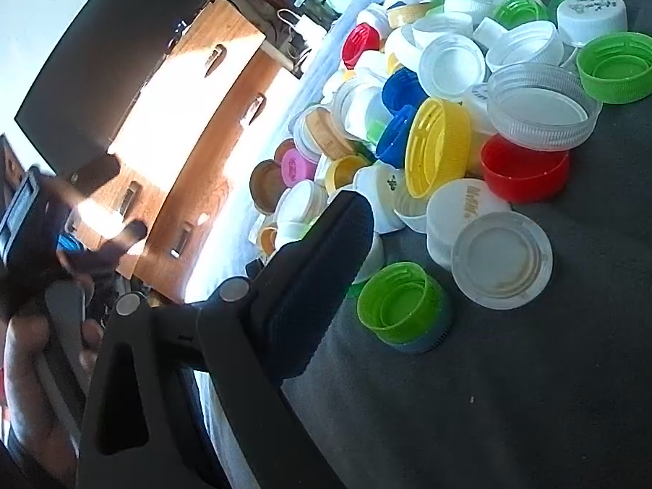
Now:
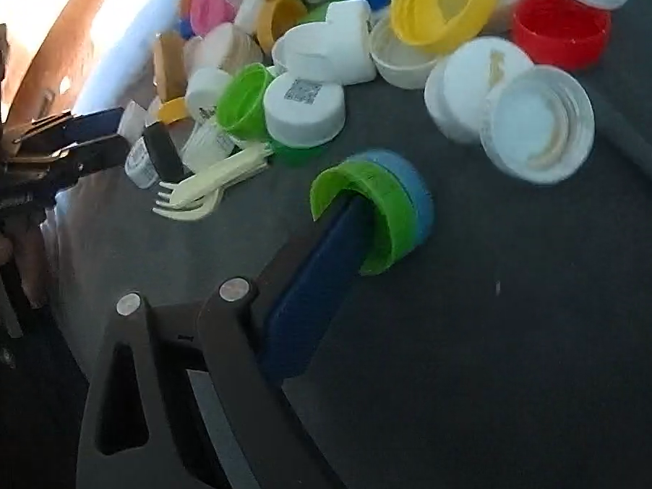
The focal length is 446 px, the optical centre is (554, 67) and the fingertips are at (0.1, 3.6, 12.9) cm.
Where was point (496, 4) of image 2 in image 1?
[471, 156]
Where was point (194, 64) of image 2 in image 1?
[284, 215]
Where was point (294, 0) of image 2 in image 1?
[353, 158]
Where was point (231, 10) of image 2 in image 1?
[311, 166]
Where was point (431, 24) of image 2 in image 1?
[431, 178]
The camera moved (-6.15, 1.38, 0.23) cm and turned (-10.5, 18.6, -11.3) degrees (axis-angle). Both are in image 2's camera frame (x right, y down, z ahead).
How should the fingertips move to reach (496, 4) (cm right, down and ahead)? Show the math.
Same point in image 1: (471, 156)
Lens distortion: small
With the camera's turn undone = (471, 156) rotated by (10.5, -18.6, 11.3) degrees = (299, 44)
Shift in x = 299 - 496 = -197 px
Pixels from centre = 299 - 554 = -255 px
Depth = (focal length * move right - pixels from centre * move ahead) / shift = (446 * (-6.15) - (-255) * 0.23) / (-197) = (-2742.9 - (-58.65)) / (-197) = -2684.25 / (-197) = 13.6 cm
Right of the camera = (x - centre x) * depth / focal length = (496 - 554) * 13.6 / 446 = -1.8 cm
Down from the camera = (y - centre y) * depth / focal length = (4 - 67) * 13.6 / 446 = -1.9 cm
Offset = (right, down, depth) - fingertips = (-1.8, -1.9, 13.6) - (0.1, 3.6, 12.9) = (-1.9, -5.5, 0.7) cm
Would the fingertips close on that exact spot? no
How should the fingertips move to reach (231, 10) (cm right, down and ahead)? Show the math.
Same point in image 1: (311, 166)
Lens distortion: too large to triangulate
Estimated depth ~ 19.2 cm
Right of the camera ~ -17.4 cm
Down from the camera ~ -3.1 cm
Offset = (right, down, depth) - fingertips = (-17.4, -3.1, 19.2) - (0.1, 3.6, 12.9) = (-17.5, -6.7, 6.3) cm
Would the fingertips close on that exact spot? no
